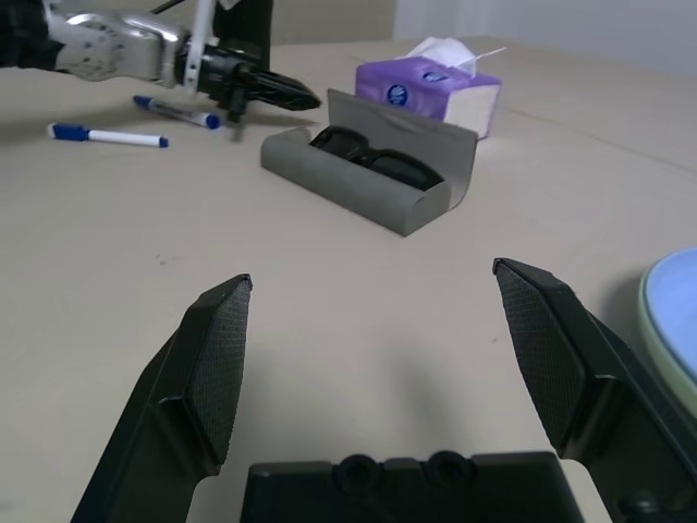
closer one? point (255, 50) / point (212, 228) point (212, 228)
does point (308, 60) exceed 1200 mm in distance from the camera no
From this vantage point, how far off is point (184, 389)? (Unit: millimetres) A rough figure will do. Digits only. 82
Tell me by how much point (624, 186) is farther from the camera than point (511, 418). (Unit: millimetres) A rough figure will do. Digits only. 212
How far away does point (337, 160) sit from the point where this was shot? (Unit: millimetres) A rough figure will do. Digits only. 322
